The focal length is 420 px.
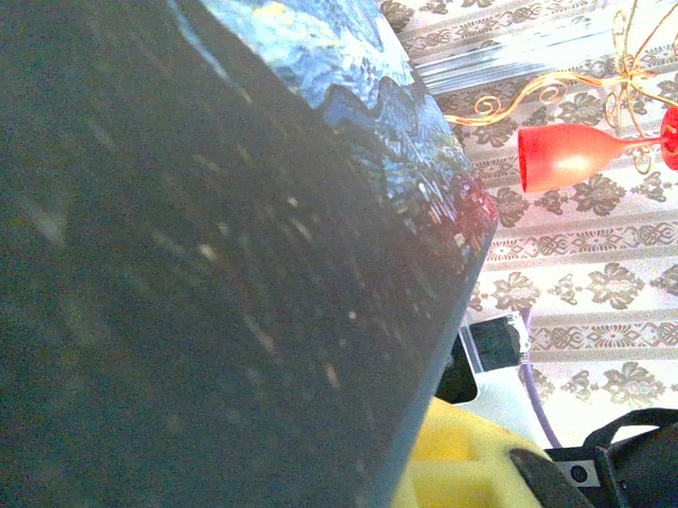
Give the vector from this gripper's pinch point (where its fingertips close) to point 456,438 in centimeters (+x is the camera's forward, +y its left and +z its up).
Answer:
(-2.8, -1.7, 0.5)

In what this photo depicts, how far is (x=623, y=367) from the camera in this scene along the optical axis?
1.922 feet

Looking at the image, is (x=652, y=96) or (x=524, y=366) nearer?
(x=524, y=366)

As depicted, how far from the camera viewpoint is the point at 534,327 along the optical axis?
63.6cm

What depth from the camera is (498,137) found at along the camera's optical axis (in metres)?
0.715

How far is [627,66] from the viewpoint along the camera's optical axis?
606 mm

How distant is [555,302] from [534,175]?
23.0 centimetres

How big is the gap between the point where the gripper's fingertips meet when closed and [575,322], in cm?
63.9

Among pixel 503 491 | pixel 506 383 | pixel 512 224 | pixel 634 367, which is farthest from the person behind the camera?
pixel 512 224

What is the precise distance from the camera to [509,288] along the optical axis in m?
0.660

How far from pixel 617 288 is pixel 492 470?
676mm

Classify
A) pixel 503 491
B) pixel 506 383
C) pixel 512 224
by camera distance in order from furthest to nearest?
1. pixel 512 224
2. pixel 506 383
3. pixel 503 491

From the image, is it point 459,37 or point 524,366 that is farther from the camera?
point 459,37

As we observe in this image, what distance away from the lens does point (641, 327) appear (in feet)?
1.929

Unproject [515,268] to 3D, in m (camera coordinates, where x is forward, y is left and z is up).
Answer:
(0.663, -0.287, -0.023)

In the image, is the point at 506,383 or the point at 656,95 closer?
the point at 506,383

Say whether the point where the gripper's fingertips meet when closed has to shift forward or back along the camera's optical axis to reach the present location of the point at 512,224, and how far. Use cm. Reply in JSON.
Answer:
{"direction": "forward", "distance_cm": 58.5}

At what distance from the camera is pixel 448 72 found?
73.6cm

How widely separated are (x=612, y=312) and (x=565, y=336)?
74 mm

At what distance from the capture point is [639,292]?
0.598 m

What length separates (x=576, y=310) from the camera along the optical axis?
0.621 metres

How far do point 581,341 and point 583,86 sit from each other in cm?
41.6

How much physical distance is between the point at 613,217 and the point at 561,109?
20.2 centimetres

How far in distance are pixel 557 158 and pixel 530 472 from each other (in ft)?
1.710

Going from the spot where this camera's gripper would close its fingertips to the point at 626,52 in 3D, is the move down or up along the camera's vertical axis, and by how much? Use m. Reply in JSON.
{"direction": "up", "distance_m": 0.334}

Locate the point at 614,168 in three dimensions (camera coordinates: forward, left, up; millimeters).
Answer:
(643, -436, 133)

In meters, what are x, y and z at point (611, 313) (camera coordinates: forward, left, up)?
(0.604, -0.404, -0.088)
